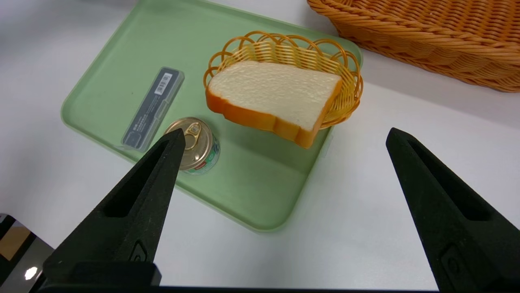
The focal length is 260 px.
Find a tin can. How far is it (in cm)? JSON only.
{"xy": [203, 145], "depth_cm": 30.6}
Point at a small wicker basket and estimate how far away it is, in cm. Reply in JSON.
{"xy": [275, 48], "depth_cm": 32.3}
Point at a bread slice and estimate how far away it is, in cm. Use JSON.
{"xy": [273, 97], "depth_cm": 26.7}
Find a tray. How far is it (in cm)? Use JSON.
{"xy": [172, 33], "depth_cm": 41.8}
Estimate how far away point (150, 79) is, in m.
0.395
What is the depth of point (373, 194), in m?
0.290
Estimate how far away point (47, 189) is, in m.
0.367
